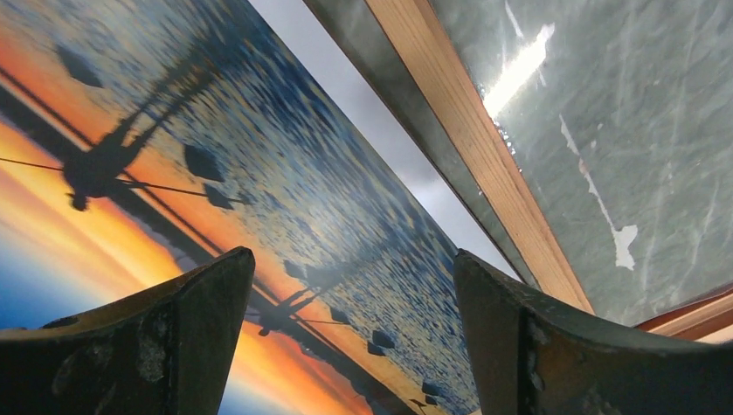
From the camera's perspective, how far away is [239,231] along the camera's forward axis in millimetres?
191

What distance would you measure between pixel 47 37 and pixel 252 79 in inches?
3.09

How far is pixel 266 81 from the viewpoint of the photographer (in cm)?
15.8

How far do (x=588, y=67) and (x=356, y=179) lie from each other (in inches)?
4.56

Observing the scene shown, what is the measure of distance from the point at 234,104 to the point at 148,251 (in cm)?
9.3

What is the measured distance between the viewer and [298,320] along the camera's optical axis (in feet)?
0.73

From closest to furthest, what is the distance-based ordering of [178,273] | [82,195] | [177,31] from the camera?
[177,31] < [82,195] < [178,273]

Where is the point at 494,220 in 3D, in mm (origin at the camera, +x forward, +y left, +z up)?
(202, -69, -7)

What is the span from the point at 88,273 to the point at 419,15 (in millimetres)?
209

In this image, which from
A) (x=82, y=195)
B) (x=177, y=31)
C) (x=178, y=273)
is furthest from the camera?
(x=178, y=273)

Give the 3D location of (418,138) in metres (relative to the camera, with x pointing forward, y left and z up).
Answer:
(0.178, -0.024, 0.032)

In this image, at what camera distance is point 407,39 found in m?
0.15

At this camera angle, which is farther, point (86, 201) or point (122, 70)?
point (86, 201)

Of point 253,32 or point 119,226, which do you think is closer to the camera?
point 253,32

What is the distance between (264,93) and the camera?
0.16 m

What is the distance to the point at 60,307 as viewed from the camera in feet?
0.68

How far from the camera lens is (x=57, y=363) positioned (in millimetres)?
55

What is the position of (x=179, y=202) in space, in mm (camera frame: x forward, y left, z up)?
(182, 91, 2)

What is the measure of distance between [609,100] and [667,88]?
0.03 meters

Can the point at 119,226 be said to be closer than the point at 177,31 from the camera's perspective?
No

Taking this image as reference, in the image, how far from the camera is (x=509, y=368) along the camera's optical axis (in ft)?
0.29

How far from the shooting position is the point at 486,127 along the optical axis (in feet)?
0.58

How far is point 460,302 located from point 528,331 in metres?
0.06
